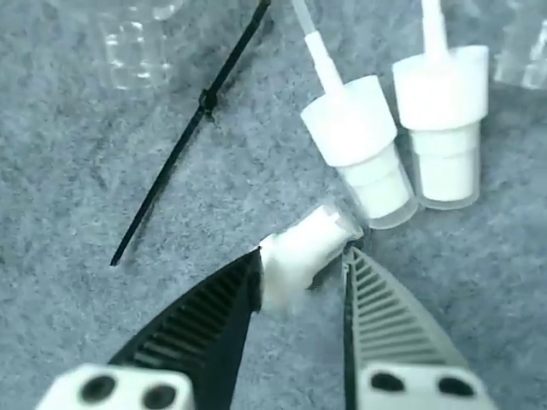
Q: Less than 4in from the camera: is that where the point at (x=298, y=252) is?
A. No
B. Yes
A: A.
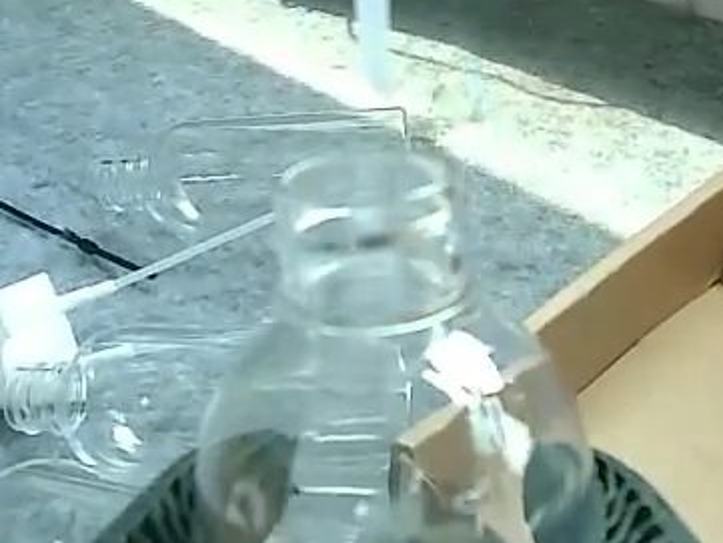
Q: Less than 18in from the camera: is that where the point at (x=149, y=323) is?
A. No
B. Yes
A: B.
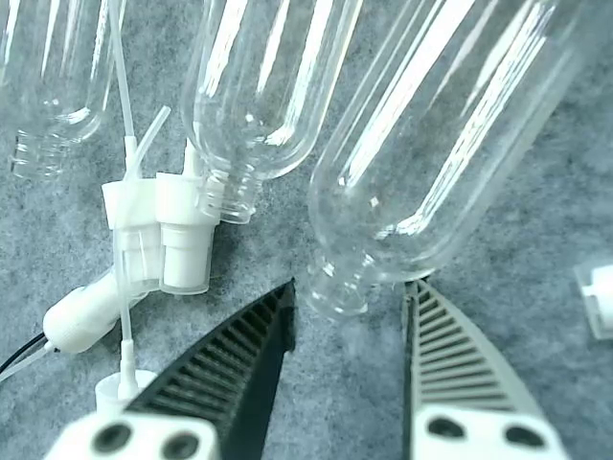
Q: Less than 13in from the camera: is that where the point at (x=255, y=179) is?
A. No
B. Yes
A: B.
